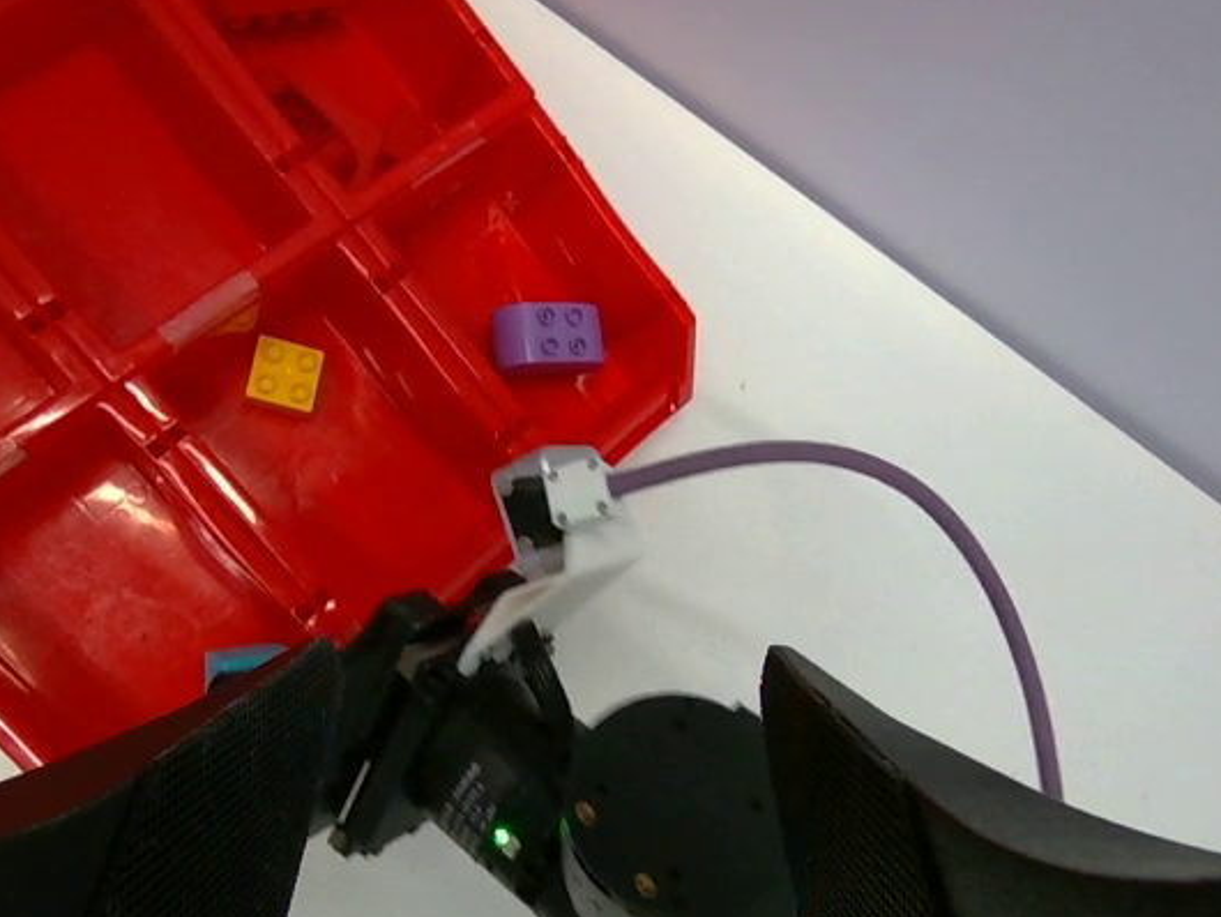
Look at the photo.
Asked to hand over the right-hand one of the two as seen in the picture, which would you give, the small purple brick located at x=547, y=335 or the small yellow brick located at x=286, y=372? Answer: the small purple brick
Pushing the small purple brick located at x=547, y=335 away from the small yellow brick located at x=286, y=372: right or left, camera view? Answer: right
